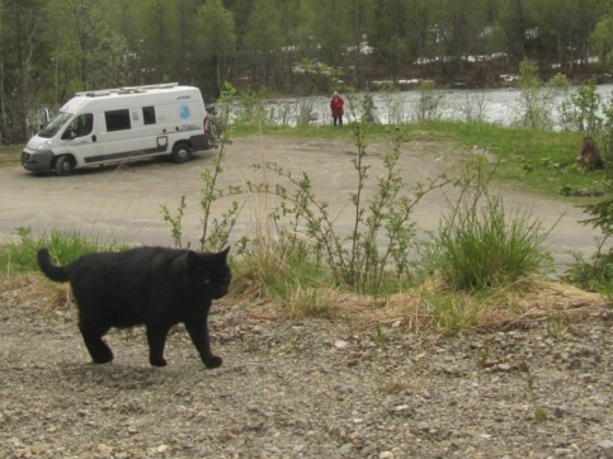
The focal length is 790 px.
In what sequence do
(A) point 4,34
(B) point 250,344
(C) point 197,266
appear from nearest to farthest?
(C) point 197,266, (B) point 250,344, (A) point 4,34

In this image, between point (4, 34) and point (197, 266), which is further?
point (4, 34)

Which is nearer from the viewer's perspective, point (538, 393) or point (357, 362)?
point (538, 393)

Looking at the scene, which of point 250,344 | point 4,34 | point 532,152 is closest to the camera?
point 250,344

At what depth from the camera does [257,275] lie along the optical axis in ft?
24.6

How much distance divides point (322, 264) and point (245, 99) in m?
2.47

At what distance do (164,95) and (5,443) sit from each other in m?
24.9

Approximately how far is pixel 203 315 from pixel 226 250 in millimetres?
472

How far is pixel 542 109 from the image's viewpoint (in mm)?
41385

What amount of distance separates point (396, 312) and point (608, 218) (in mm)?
3074

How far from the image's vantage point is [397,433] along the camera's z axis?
4.10 metres

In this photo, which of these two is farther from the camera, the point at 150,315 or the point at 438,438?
the point at 150,315

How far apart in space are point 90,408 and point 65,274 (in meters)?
1.30

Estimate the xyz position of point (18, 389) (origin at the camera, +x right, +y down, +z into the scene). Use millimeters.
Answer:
(-1808, 1002, 5072)

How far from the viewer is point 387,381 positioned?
4854mm

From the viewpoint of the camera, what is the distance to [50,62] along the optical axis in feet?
172

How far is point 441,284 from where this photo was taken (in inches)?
265

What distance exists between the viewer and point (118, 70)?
56.9 metres

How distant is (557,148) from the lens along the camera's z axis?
26104 mm

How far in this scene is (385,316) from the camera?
6027 mm

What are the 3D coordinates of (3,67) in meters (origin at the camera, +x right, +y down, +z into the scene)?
(-19.16, -10.23, 49.51)

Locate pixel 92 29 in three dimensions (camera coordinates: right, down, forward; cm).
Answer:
(-1487, -1386, 5403)

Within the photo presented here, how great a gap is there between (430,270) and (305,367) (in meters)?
2.25
